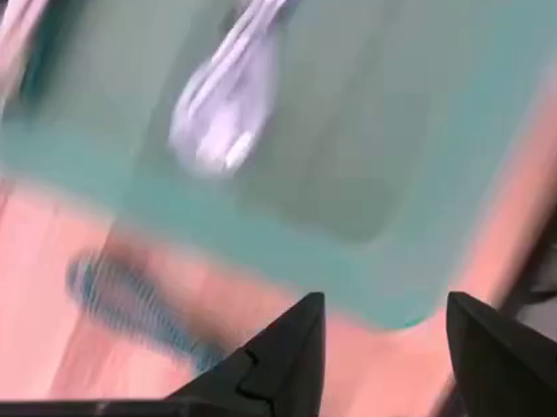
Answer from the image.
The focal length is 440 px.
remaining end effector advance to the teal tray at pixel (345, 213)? approx. 0.08 meters
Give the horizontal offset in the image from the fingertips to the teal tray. left 0.01 meters
